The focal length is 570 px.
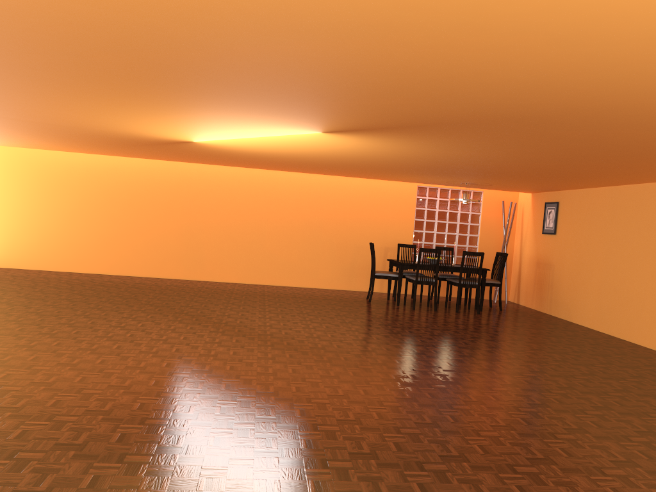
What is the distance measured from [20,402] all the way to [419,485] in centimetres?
201

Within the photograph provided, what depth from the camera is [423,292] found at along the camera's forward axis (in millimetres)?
8977

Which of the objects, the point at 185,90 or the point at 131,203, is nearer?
the point at 185,90

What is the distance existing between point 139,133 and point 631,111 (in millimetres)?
4097

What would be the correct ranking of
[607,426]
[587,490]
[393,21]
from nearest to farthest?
[393,21], [587,490], [607,426]

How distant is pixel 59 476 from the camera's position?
212 centimetres

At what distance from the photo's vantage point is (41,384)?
10.4ft

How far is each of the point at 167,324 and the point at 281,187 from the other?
3.94 meters

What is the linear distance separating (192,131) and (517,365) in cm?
334

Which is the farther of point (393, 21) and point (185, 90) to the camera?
point (185, 90)

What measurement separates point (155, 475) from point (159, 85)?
2.05m

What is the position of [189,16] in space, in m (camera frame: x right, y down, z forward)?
(-0.49, -0.81, 2.02)

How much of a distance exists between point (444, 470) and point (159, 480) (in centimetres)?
118

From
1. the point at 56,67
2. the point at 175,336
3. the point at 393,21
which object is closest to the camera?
the point at 393,21

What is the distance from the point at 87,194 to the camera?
27.3 ft

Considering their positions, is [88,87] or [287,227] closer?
[88,87]

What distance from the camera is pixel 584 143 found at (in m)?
3.96

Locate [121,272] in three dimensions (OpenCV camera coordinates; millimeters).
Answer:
(-3062, 394, 8421)

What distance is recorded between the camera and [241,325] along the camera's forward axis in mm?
5349

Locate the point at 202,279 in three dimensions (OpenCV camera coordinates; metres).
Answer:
(-1.90, 0.51, 8.57)

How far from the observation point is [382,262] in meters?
8.88

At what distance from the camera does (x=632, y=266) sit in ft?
20.3

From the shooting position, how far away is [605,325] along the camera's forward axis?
6.59m
